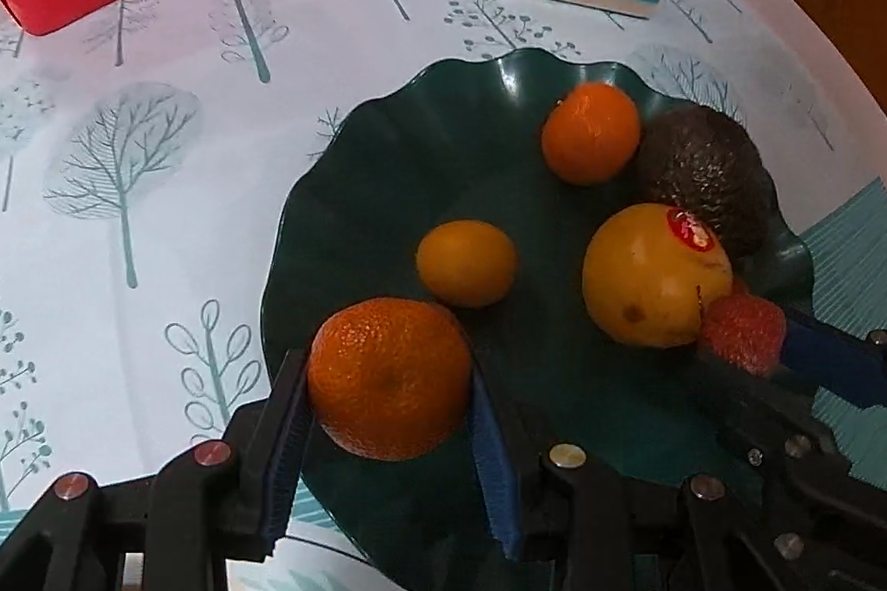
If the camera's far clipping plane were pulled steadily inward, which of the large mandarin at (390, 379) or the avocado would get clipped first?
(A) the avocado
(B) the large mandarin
(A) the avocado
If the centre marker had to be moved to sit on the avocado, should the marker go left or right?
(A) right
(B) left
(A) right
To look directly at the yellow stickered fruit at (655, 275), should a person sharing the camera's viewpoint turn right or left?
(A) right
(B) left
(A) right
